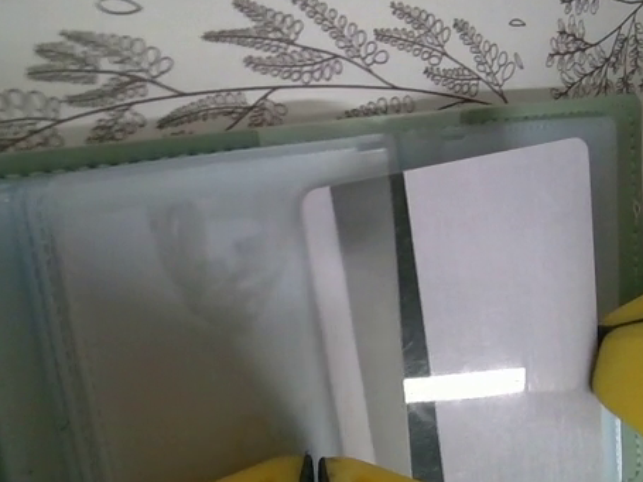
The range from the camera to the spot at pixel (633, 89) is 14.8 cm.
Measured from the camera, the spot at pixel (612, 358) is 10.5 cm away.
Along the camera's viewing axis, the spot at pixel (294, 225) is 9.1 cm out.
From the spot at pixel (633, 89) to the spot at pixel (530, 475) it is 10.3 cm.
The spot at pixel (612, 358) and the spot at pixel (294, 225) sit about 6.6 cm from each other.
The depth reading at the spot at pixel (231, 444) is 8.9 cm.
